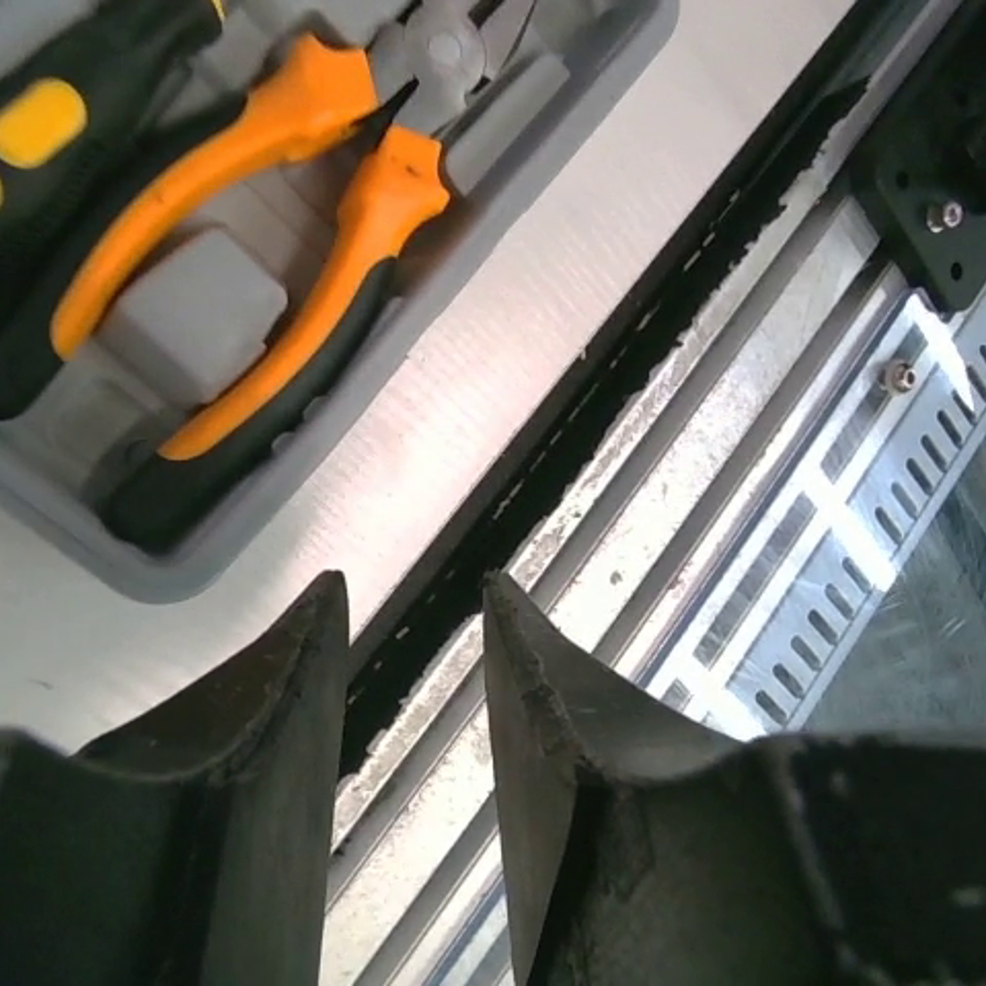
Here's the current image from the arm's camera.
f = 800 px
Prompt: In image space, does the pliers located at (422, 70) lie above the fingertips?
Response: Yes.

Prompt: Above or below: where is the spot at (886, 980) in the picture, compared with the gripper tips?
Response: The spot at (886, 980) appears below the gripper tips in the picture.

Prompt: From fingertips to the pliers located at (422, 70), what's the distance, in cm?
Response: I estimate 11.5 centimetres.

